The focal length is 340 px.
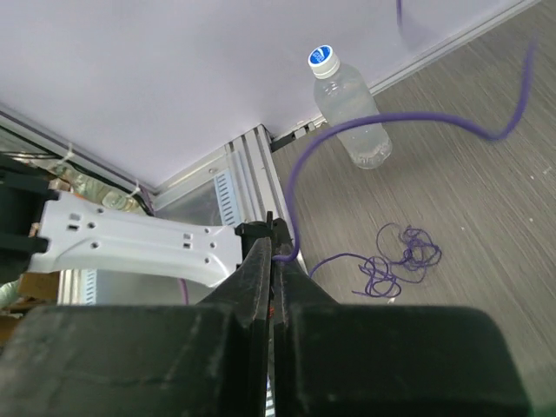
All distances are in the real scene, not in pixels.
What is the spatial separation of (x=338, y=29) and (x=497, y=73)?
0.24m

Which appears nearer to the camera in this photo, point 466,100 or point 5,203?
point 5,203

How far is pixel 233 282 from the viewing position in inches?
3.75

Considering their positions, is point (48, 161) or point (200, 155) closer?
point (48, 161)

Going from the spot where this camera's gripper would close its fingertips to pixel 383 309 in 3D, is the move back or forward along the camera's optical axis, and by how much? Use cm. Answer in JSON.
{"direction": "back", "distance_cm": 11.5}

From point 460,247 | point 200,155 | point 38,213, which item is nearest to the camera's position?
point 38,213

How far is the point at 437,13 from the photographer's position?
1.808ft

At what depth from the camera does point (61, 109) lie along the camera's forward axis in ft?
1.77

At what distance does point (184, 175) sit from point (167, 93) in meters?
0.20

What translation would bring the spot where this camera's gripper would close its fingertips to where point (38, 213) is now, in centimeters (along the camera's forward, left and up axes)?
(13.7, 20.2, 1.4)

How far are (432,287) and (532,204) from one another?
0.509 feet

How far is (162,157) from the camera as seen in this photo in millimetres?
683

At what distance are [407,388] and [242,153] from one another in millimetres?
653

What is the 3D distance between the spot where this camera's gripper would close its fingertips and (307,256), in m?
0.38

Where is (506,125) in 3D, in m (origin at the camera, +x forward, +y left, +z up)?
(0.452, -0.304, 0.111)

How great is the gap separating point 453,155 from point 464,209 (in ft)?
0.27

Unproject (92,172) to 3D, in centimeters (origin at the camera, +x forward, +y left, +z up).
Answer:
(62.7, 34.7, 6.6)

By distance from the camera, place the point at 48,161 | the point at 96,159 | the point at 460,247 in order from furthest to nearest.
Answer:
the point at 96,159, the point at 48,161, the point at 460,247

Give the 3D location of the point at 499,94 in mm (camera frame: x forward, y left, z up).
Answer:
(472, -308, 160)

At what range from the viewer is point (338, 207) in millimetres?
526

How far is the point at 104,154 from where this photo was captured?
63.9 cm

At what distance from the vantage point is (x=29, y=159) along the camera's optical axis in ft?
1.85

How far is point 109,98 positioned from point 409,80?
1.597 feet

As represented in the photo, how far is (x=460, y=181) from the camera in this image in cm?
45.4

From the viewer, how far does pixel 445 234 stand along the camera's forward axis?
0.44 m

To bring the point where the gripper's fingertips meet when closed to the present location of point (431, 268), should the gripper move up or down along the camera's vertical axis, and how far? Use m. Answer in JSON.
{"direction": "down", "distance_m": 0.058}
